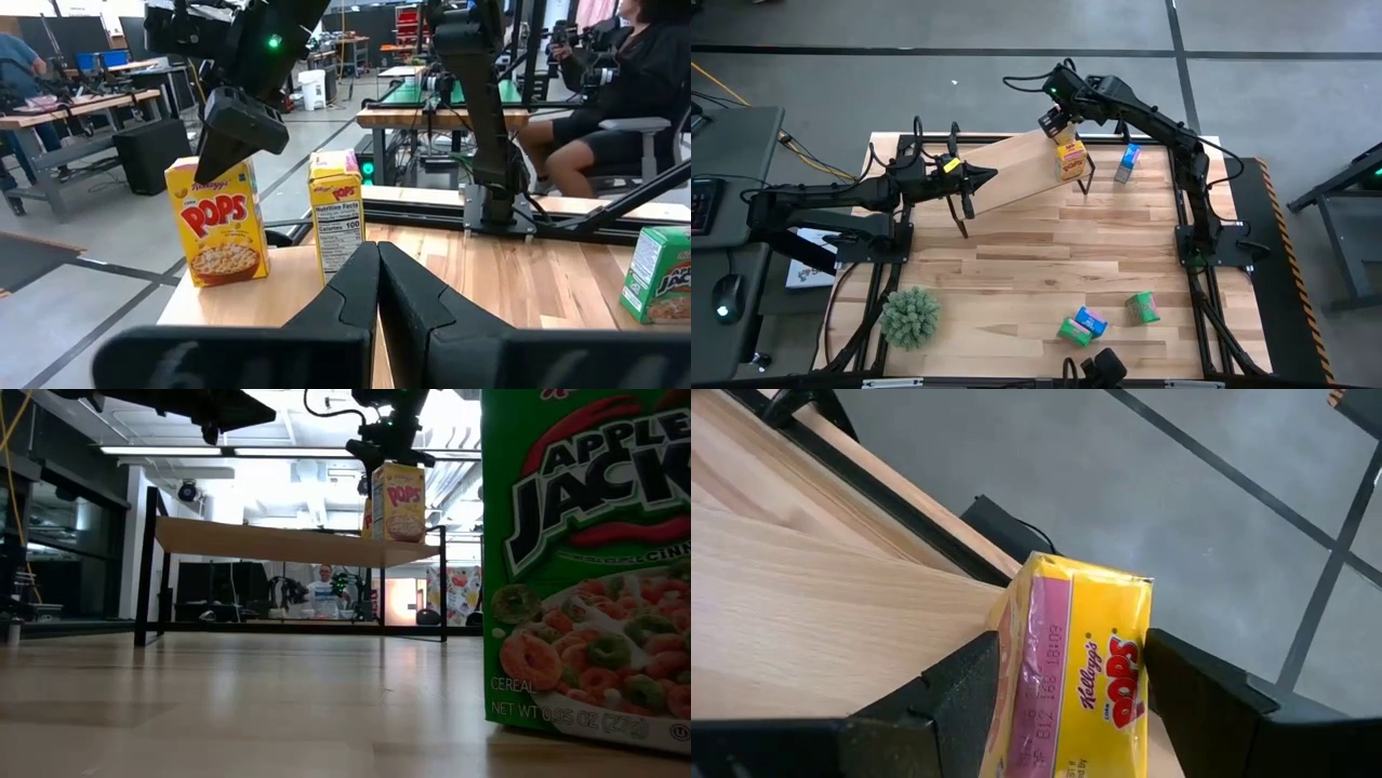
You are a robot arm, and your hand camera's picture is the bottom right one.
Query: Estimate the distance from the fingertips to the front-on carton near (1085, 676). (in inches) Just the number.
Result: 0.4
